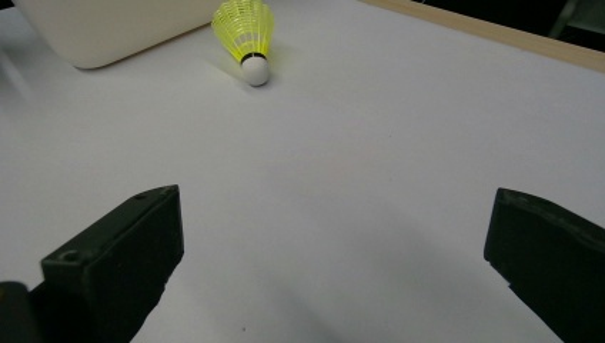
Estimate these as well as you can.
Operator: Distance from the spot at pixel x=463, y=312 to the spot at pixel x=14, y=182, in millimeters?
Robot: 318 millimeters
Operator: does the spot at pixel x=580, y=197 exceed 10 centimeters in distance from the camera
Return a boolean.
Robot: true
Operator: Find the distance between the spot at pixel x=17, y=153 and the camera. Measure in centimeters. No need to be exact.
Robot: 26 centimeters
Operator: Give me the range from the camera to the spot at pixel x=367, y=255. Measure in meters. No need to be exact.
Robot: 0.18 meters
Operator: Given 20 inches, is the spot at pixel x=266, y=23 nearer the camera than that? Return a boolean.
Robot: true
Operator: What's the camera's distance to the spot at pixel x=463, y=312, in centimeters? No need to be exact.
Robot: 16 centimeters
